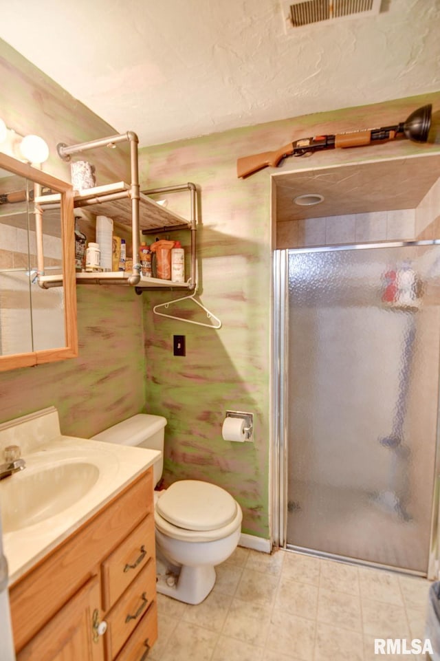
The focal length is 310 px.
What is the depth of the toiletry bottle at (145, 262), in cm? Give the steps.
Edges: (144, 243), (146, 276)
Real span: about 17.2 cm
Apparent span = sqrt((146 - 144)^2 + (276 - 243)^2) = 33 px
Depth = focal length * real span / apparent span = 310 * 17.2 / 33 = 161.6 cm
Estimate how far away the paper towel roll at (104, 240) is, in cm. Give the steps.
Edges: (104, 215), (104, 271)
Real span: about 24.2 cm
Apparent span = 271 - 215 = 56 px
Depth = focal length * real span / apparent span = 310 * 24.2 / 56 = 134.0 cm
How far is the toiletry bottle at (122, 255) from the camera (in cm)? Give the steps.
Edges: (123, 239), (121, 271)
Real span: about 15.2 cm
Apparent span = sqrt((123 - 121)^2 + (271 - 239)^2) = 32 px
Depth = focal length * real span / apparent span = 310 * 15.2 / 32 = 147.2 cm
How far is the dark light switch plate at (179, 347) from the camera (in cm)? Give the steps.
Edges: (179, 334), (179, 356)
Real span: about 13.2 cm
Apparent span = 356 - 334 = 22 px
Depth = focal length * real span / apparent span = 310 * 13.2 / 22 = 186.0 cm
